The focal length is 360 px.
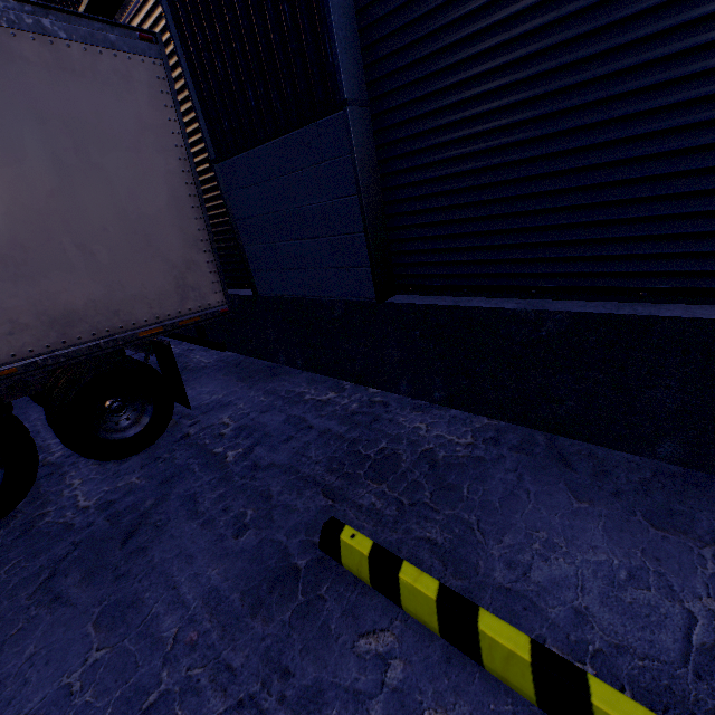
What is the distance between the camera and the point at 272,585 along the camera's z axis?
226 centimetres

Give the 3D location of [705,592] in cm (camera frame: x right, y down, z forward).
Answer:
(182, 123, 187)

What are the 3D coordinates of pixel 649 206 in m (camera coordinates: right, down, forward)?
(1.62, -0.84, 1.98)

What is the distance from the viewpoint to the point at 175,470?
140 inches

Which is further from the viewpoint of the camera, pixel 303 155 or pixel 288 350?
pixel 288 350

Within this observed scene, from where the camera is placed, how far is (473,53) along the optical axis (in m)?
2.19

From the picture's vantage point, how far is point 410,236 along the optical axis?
9.90 feet

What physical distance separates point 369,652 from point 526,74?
330 cm

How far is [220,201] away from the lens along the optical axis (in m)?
4.56

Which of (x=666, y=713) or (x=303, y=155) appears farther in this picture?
(x=303, y=155)

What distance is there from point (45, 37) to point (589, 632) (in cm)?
559

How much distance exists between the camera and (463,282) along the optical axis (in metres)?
2.89

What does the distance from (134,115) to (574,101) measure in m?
3.80

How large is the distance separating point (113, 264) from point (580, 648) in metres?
4.55

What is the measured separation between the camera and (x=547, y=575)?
207 centimetres

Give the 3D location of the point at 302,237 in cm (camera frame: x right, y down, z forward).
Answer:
(-55, -120, 357)

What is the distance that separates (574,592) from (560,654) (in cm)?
36

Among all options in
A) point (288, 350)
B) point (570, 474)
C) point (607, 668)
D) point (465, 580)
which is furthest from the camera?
point (288, 350)

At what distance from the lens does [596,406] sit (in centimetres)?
243

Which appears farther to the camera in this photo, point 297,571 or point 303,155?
point 303,155

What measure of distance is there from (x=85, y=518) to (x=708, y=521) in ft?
15.2

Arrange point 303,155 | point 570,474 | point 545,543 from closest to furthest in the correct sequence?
point 545,543 < point 570,474 < point 303,155

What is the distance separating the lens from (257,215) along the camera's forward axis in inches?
152
